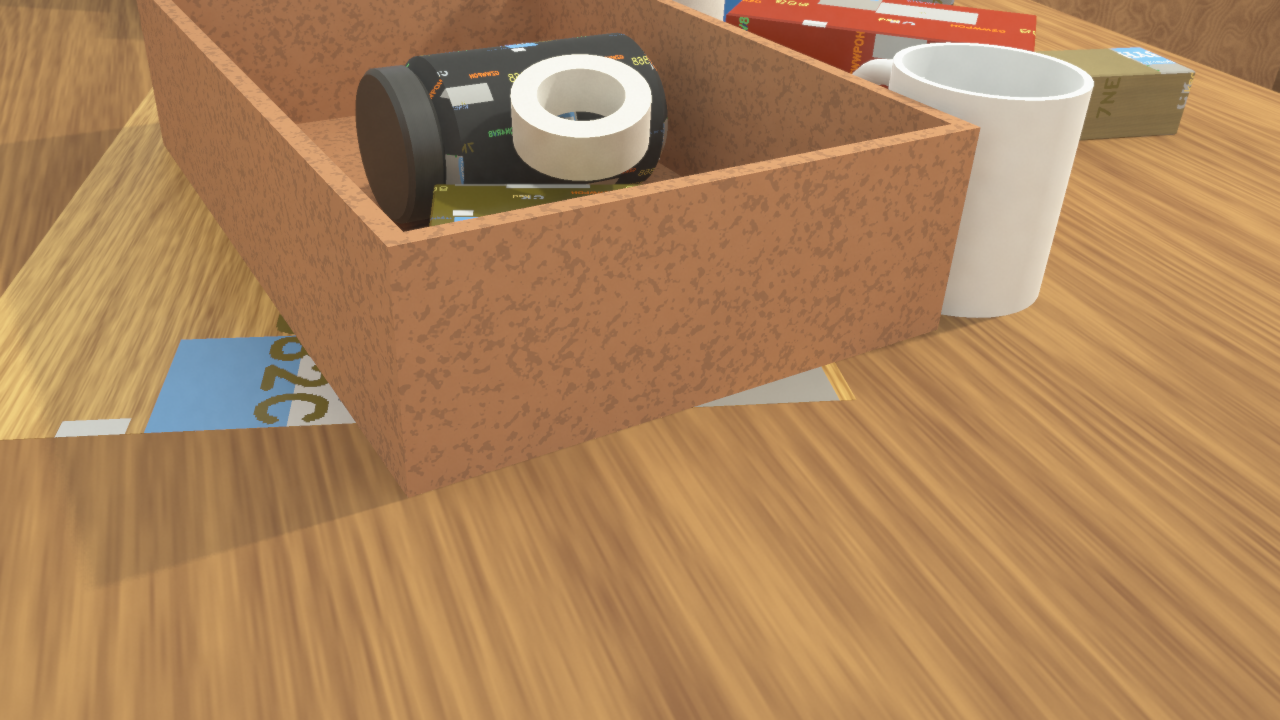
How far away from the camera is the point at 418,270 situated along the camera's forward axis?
0.877 feet

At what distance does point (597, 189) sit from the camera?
0.409 meters

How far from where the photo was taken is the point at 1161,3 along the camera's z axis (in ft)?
5.922

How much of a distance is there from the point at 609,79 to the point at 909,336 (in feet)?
0.471

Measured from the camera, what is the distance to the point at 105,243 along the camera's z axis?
0.422 meters

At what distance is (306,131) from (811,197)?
296 millimetres

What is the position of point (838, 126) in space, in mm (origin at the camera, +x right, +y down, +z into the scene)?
(73, -85, 402)

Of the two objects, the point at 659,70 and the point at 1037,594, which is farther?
the point at 659,70

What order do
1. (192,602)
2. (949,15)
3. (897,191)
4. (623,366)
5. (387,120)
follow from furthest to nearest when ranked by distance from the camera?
(949,15) > (387,120) > (897,191) > (623,366) > (192,602)

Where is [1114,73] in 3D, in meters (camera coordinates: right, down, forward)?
(0.242, -0.146, 0.562)

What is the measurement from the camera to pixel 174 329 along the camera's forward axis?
36.9cm

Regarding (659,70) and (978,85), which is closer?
(978,85)

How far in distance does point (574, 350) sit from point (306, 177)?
8.9cm

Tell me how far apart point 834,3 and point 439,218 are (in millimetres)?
217

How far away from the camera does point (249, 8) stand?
49.9cm

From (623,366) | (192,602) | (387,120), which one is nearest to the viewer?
(192,602)

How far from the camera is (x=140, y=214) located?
0.446 metres

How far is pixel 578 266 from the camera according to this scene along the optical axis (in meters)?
0.293

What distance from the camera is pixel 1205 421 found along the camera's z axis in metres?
0.350

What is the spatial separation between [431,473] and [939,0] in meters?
0.480

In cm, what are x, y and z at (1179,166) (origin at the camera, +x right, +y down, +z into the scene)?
(27.0, -9.7, 55.0)

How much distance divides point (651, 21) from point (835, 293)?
0.196 meters
